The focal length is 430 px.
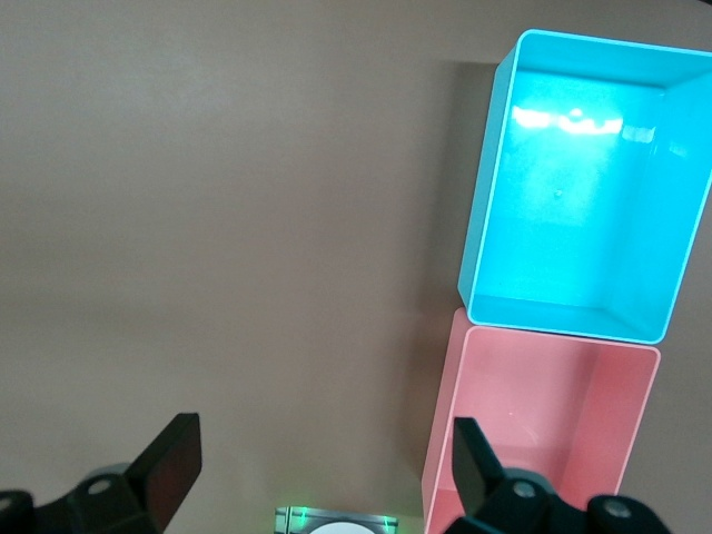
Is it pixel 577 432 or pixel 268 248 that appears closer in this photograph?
pixel 268 248

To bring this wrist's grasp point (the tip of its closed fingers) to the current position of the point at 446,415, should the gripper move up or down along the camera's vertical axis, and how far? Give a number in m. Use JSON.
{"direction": "down", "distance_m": 0.129}

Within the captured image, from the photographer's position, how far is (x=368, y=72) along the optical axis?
0.535m

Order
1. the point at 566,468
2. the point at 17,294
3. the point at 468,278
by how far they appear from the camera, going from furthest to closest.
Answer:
the point at 566,468 > the point at 17,294 > the point at 468,278

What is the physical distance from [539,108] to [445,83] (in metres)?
0.123

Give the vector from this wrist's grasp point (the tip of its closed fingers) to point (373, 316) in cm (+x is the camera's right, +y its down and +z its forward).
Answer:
(3.1, 0.8, 44.6)

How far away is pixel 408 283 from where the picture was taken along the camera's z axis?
599mm

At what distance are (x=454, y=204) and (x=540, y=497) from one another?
0.500m

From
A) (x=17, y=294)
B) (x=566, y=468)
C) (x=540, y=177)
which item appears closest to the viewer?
(x=540, y=177)

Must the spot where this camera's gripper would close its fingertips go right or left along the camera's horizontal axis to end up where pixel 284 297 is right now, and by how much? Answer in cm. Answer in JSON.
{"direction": "left", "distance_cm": 9.4}

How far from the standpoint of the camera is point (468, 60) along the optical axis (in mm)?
532

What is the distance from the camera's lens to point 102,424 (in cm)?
65.3

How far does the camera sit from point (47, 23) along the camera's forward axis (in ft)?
1.719

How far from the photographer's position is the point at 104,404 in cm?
64.5

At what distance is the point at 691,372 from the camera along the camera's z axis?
628 mm

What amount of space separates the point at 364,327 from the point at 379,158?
23.4 centimetres

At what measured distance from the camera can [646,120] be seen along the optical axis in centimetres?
54.6

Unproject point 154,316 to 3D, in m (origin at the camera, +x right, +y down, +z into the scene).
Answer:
(-0.292, 0.068, 0.612)

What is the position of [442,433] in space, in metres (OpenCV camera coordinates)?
(0.111, 0.220, 0.573)

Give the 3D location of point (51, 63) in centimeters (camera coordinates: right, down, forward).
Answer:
(-38.4, -25.7, 53.4)

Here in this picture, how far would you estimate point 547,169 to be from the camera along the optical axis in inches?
22.10

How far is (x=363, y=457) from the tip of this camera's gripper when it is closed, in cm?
55.3

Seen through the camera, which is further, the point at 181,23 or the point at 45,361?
the point at 45,361

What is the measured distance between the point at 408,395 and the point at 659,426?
38.7cm

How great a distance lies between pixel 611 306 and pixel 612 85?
291mm

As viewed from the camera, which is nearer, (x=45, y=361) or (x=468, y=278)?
(x=468, y=278)

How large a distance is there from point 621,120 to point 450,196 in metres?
0.237
